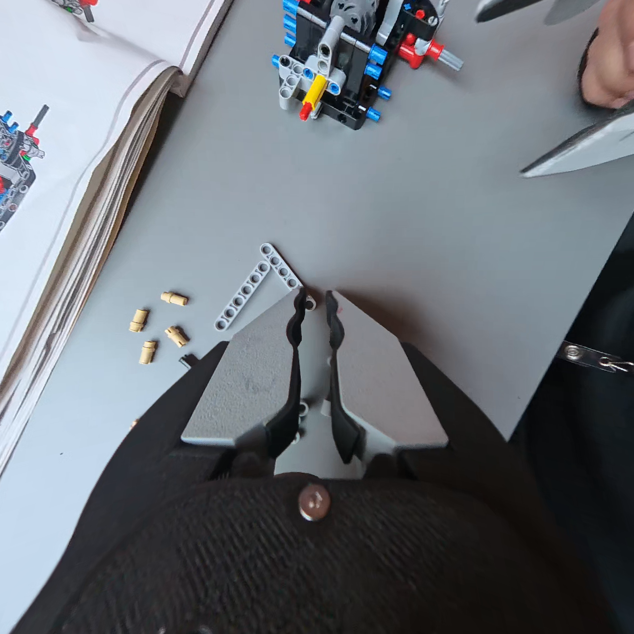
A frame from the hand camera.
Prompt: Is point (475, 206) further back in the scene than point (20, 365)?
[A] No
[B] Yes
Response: B

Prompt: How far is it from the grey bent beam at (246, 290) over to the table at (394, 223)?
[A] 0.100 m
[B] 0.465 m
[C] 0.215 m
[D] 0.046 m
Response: A

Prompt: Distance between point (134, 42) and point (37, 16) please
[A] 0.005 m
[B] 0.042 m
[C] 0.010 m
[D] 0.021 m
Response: B

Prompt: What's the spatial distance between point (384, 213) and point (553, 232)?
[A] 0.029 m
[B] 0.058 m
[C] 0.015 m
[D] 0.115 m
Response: D

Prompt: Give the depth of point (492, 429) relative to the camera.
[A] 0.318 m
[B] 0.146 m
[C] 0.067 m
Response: C

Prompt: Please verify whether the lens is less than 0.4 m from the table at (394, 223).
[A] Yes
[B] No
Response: A

